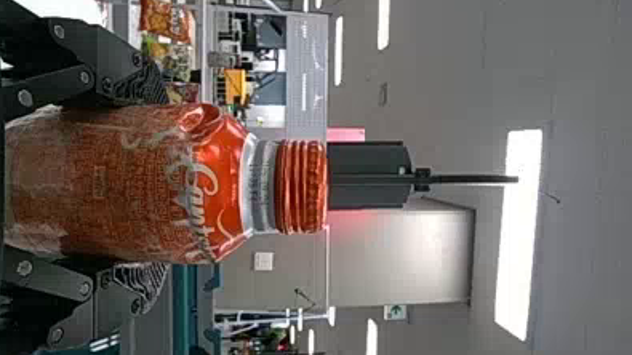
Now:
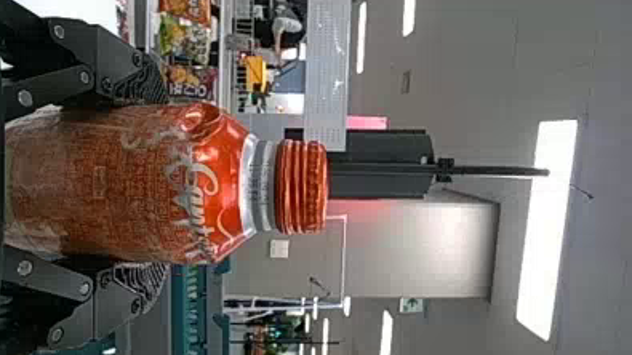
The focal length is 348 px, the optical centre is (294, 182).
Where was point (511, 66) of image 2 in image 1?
[480, 79]
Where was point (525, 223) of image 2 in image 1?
[499, 228]
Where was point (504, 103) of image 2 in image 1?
[476, 113]
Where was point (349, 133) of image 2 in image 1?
[330, 145]
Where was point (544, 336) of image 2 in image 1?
[521, 336]
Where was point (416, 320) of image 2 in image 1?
[400, 326]
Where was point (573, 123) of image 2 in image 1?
[539, 133]
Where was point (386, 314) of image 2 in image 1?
[371, 322]
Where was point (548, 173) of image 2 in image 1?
[518, 180]
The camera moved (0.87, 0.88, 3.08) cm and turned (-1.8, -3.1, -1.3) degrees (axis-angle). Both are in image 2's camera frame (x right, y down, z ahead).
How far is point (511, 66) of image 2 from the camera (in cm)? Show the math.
In image 1: (480, 79)
Lens distortion: small
With the camera's turn undone = (480, 79) rotated by (1.8, 3.1, 1.3) degrees = (510, 68)
Disparity in y = 68 - 66 = 2 px, too small to triangulate
Depth ≈ 242.1 cm
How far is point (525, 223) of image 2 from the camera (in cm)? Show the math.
In image 1: (499, 228)
Lens distortion: small
With the camera's turn undone = (499, 228) rotated by (1.8, 3.1, 1.3) degrees = (523, 223)
Disparity in x = 523 - 525 = -2 px, too small to triangulate
Depth ≈ 220.0 cm
